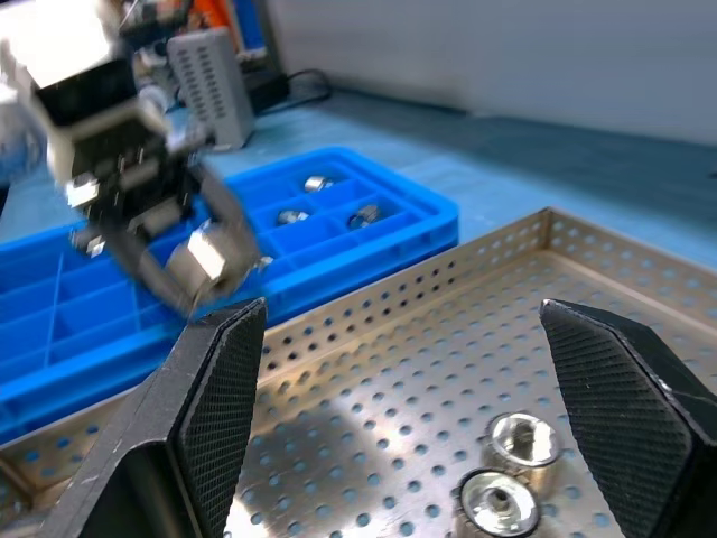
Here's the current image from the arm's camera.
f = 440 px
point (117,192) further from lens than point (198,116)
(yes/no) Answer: No.
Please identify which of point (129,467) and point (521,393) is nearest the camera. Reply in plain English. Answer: I'd say point (129,467).
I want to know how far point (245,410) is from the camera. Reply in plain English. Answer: About 87 millimetres.
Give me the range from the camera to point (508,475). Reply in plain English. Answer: Close to 186 millimetres.
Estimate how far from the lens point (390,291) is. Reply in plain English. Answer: I'd say 302 millimetres.
